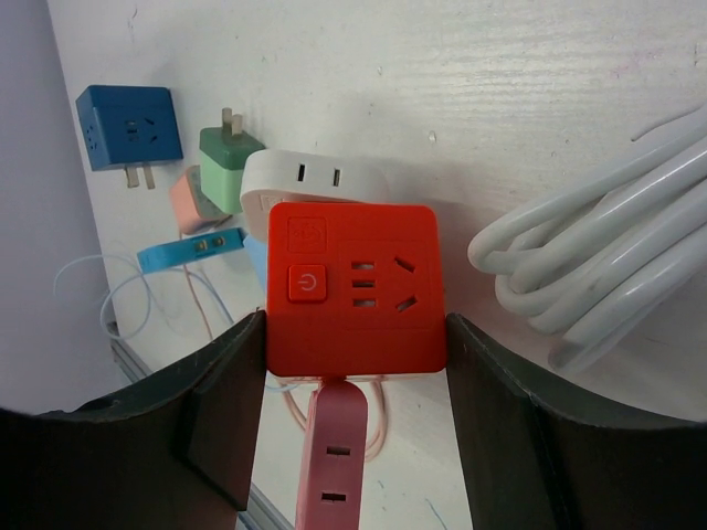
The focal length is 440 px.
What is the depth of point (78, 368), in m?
0.73
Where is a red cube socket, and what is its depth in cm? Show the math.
Pixel: (357, 289)
Endpoints: (267, 290), (442, 290)
Size in pixels = 442 - 267 = 175 px
Physical size ≈ 5.6 cm
Depth = focal length · physical size / size in pixels = 440 · 5.6 / 175 = 14.1 cm
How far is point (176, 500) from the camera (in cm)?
7.5
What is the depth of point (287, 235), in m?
0.14
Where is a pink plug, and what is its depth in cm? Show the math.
Pixel: (335, 438)
Endpoints: (303, 454), (363, 458)
Size in pixels = √((363 - 303)² + (458 - 454)²) = 60 px
Physical size ≈ 1.9 cm
Depth = focal length · physical size / size in pixels = 440 · 1.9 / 60 = 13.9 cm
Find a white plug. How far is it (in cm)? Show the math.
Pixel: (278, 176)
Endpoints: (241, 203), (363, 163)
Size in pixels = √((363 - 241)² + (203 - 163)²) = 128 px
Physical size ≈ 4.8 cm
Depth = focal length · physical size / size in pixels = 440 · 4.8 / 128 = 16.5 cm
